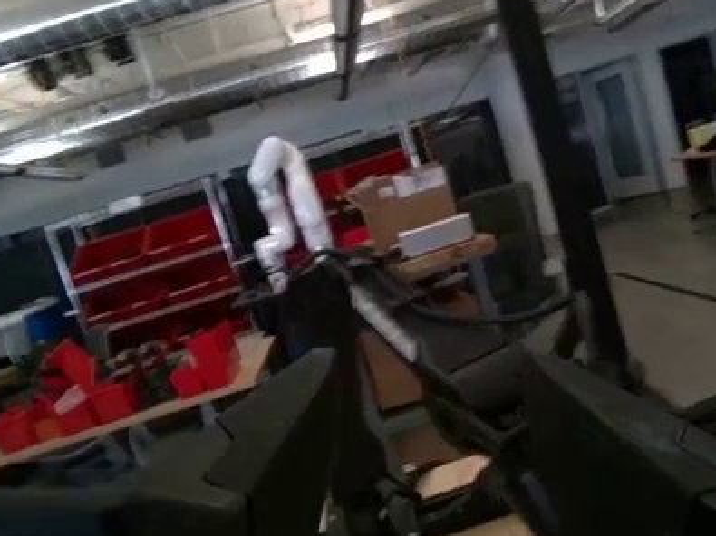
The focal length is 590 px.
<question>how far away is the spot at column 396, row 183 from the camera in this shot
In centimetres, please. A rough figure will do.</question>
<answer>Depth: 274cm.</answer>
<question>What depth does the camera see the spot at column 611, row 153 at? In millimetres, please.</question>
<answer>Estimated at 5567mm.</answer>
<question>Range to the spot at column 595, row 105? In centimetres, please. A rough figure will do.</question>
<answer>About 556cm.</answer>
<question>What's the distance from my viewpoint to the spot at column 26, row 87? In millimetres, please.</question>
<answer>The camera is 4751mm from the spot at column 26, row 87.</answer>
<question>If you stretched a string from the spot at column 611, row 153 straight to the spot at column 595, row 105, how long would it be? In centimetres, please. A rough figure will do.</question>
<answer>I get 48cm.</answer>
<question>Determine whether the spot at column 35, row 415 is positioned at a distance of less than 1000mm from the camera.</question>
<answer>No.</answer>
